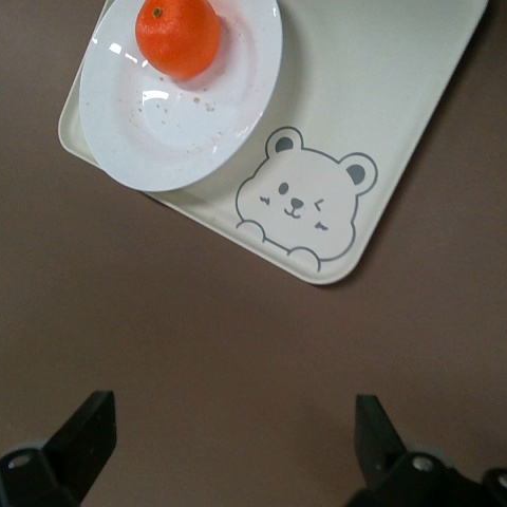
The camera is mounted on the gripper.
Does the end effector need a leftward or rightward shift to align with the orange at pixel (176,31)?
left
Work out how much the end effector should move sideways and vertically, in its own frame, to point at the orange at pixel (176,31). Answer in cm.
6.2 cm to the left, then 22.6 cm up
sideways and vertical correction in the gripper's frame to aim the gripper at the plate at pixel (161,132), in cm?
9.2 cm to the left, then 15.3 cm up
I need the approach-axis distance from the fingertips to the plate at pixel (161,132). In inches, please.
10.5 in
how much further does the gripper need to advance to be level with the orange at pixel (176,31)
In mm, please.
206 mm
